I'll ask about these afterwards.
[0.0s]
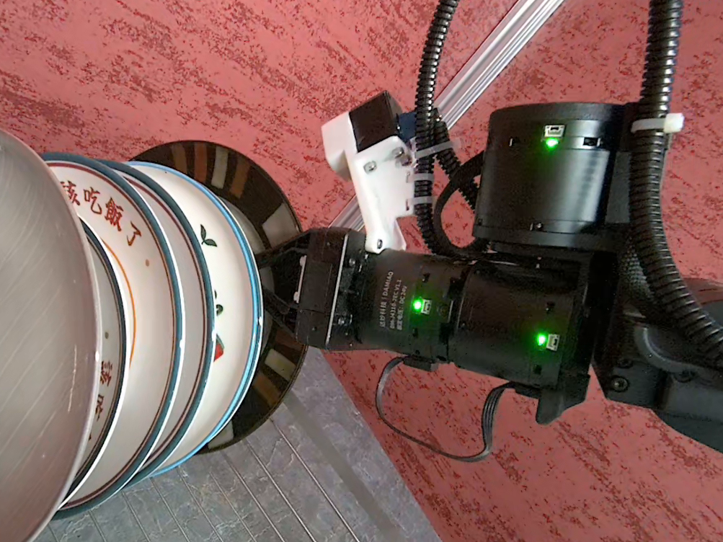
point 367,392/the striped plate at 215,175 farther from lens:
Point 367,392.
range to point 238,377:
289 millimeters.
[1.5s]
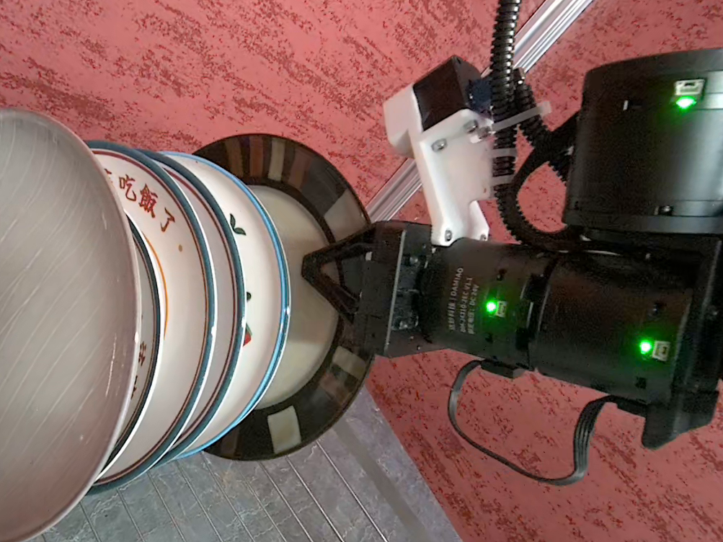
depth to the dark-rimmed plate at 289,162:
349 millimeters.
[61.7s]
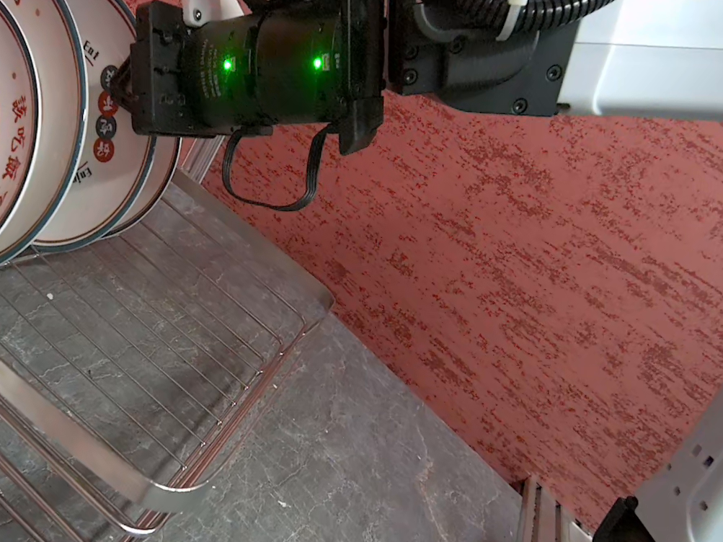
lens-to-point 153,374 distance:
370 millimeters.
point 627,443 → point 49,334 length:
713 millimeters.
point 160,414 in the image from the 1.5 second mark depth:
235 millimeters.
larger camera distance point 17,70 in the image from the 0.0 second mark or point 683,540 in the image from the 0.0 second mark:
Point 683,540 in the image from the 0.0 second mark.
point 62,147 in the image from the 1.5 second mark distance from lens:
208 millimeters.
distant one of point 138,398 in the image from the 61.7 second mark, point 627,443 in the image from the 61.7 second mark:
Point 627,443 in the image from the 61.7 second mark.
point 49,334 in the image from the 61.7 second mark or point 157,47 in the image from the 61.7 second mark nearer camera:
Point 157,47 in the image from the 61.7 second mark.
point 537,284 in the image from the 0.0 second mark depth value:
257 millimeters.
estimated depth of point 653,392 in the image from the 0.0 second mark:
230 millimeters.
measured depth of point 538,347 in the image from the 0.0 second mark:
248 millimeters.
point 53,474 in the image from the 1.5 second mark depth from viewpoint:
189 millimeters.
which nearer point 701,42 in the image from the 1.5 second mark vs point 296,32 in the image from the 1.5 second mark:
Point 296,32 in the image from the 1.5 second mark.
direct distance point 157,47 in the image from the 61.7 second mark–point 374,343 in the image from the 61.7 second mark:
616 millimeters.
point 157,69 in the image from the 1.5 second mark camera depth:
461 millimeters.
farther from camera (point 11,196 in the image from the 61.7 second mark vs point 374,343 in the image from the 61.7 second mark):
Point 374,343 in the image from the 61.7 second mark.
